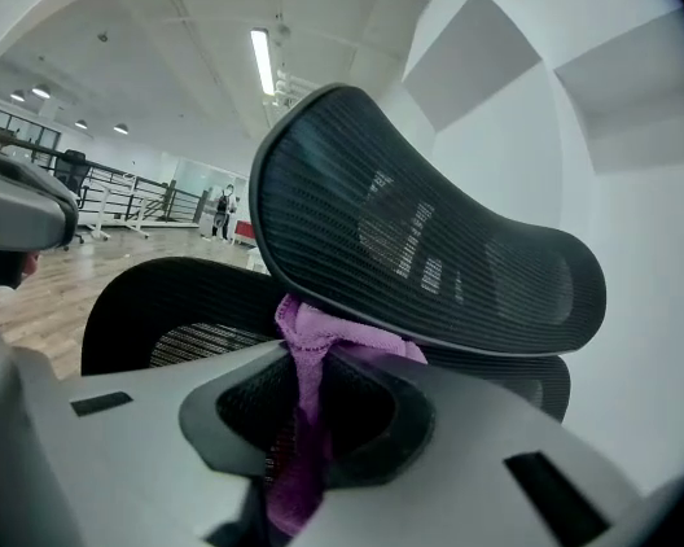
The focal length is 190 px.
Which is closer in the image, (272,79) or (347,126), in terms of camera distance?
(347,126)

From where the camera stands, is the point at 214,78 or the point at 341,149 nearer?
the point at 341,149

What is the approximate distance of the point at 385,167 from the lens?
0.280 feet

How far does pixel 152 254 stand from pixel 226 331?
3.24 m

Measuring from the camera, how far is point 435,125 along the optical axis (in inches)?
19.97

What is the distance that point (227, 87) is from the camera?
6.978ft

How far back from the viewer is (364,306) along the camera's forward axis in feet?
0.29

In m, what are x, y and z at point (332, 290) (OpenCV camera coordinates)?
(-0.005, 0.008, 0.092)

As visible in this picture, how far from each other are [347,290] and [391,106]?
6.014 feet

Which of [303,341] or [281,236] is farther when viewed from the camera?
[303,341]

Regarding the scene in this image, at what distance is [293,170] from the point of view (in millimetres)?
60

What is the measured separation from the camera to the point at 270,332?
11.7 centimetres

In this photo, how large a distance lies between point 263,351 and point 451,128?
692 millimetres

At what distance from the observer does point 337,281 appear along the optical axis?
0.08 m

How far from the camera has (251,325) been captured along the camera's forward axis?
109 mm

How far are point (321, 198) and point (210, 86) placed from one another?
14.817 feet

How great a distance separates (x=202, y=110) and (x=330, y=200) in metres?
5.27

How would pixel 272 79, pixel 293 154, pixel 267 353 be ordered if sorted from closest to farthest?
pixel 293 154
pixel 267 353
pixel 272 79

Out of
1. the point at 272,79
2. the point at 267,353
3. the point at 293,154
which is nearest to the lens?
the point at 293,154

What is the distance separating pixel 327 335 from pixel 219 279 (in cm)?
6.8

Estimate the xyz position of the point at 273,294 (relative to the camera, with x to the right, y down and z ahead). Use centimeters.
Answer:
(-4.0, 1.3, 11.1)

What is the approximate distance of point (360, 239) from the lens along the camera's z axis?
0.08 metres

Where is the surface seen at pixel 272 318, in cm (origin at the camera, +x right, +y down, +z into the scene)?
(-4.2, 2.8, 11.5)
